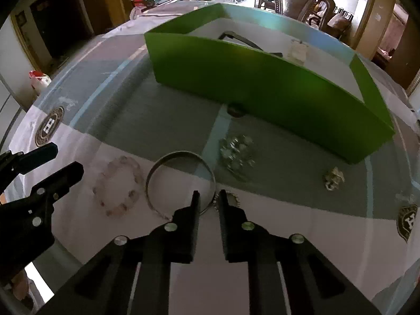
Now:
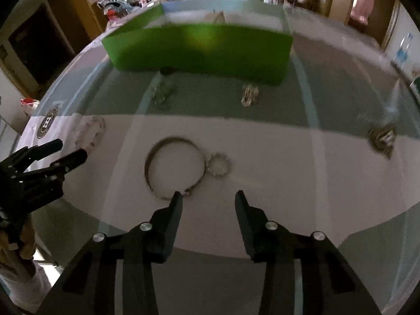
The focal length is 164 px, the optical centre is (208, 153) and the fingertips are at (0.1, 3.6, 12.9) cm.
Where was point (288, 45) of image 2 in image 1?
[386, 138]
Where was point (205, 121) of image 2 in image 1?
[294, 210]
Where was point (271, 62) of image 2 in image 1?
[363, 146]
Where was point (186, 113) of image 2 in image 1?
[272, 196]
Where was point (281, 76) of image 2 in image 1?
[361, 159]
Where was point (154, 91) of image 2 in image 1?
[229, 150]
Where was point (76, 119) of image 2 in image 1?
[91, 144]
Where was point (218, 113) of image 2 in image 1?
[304, 200]
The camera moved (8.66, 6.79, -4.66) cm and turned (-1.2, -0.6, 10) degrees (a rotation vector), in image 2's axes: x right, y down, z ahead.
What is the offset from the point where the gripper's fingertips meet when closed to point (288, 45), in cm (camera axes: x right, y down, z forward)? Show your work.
In image 1: (386, 138)
Lens distortion: too large to triangulate
Estimated depth ≈ 12.9 cm
Right of the camera ≈ 8.4 cm
Down from the camera ≈ -11.4 cm
Offset = (right, down, depth) − fingertips = (8.4, -11.4, 12.9) − (0.1, 3.6, 12.9) = (8.3, -15.0, 0.0) cm
Between the fingers? no
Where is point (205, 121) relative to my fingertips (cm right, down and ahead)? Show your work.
In image 1: (294, 210)
Lens distortion: too large to triangulate
Estimated depth ≈ 17.3 cm
Right of the camera = (x − centre x) × depth / focal length = (205 − 208) × 17.3 / 164 = -0.3 cm
Down from the camera = (y − centre y) × depth / focal length = (121 − 153) × 17.3 / 164 = -3.4 cm
Offset = (right, down, depth) − fingertips = (-0.3, -3.4, 17.3) − (0.1, 3.6, 12.9) = (-0.4, -7.0, 4.4) cm
Between the fingers? no
